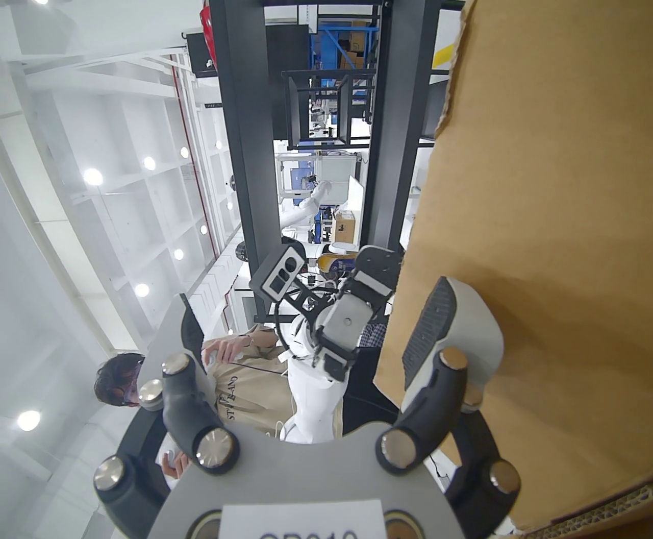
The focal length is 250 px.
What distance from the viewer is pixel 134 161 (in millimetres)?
3575

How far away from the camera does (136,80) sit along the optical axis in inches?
130.61

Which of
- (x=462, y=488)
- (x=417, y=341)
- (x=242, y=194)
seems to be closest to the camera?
(x=462, y=488)

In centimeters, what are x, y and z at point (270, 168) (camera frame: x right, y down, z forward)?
(-13.4, -26.6, 64.1)

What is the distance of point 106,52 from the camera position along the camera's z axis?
7.967ft

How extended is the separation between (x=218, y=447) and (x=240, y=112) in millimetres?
528

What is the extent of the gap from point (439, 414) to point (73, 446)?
4778 mm

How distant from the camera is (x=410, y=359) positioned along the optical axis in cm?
8.9

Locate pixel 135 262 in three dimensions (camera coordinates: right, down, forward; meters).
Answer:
(-2.870, -0.126, 3.755)

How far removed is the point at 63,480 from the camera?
102.69 inches

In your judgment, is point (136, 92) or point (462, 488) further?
point (136, 92)

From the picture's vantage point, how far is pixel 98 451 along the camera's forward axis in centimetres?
294.8

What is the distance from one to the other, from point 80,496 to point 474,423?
4628mm

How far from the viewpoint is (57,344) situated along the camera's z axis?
2822 millimetres

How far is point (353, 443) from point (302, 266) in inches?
9.44

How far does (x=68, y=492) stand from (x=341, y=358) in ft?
14.848

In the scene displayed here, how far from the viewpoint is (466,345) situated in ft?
0.250

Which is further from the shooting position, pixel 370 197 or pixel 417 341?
pixel 370 197

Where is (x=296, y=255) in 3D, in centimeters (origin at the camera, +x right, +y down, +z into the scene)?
(-2.9, -1.6, 28.9)

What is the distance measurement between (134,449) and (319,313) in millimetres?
235

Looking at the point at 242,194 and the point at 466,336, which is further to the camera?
the point at 242,194

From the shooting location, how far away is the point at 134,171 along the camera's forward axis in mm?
3608

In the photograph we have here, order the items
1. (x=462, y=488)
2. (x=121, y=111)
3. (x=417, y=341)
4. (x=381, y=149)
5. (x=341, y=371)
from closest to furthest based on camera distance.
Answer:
(x=462, y=488) → (x=417, y=341) → (x=341, y=371) → (x=381, y=149) → (x=121, y=111)
